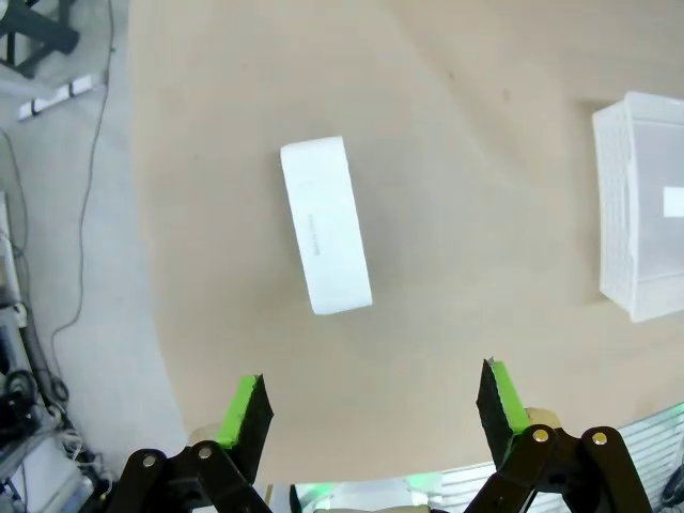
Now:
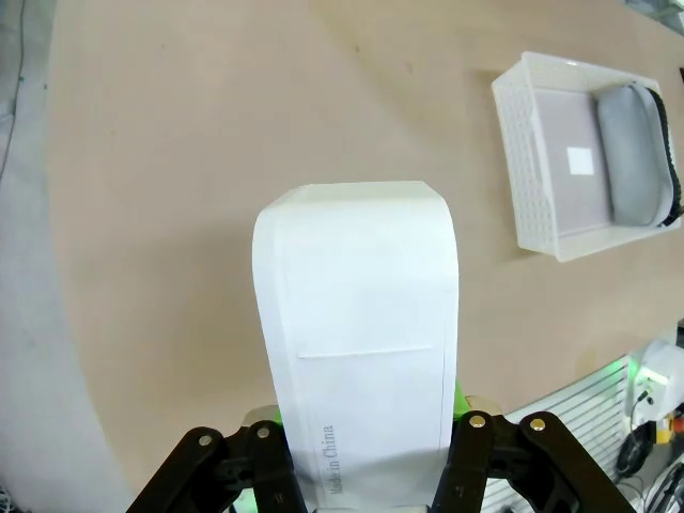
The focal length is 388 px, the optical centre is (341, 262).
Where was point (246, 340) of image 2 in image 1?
[324, 359]
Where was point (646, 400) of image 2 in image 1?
out of view
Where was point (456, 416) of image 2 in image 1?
on the gripper
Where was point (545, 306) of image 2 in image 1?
[616, 349]
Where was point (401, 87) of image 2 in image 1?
[497, 118]
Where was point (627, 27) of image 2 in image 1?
out of view
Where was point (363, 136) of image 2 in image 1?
[454, 171]
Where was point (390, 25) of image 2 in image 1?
[488, 46]
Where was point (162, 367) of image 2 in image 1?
[245, 374]
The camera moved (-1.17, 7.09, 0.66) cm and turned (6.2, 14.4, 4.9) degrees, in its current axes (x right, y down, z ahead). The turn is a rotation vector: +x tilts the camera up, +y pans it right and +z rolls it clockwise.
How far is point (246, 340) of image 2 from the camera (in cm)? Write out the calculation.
Match in image 1: (324, 359)
Lens distortion: small
Without the rotation = (324, 359) rotated by (-6.2, -14.4, -4.9) degrees = (232, 416)
Disparity in y = 416 - 340 = 76 px
Pixels from centre = 416 - 262 = 154 px
Depth = (focal length * move down - pixels from centre * move ahead) / disparity = (388 * 7.09 - 154 * 0.66) / 76 = (2750.92 - 101.64) / 76 = 2649.28 / 76 = 34.9 cm
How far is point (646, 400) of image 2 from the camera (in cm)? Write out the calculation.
Match in image 1: out of view, so can't triangulate
Depth by eye ≈ 64.1 cm
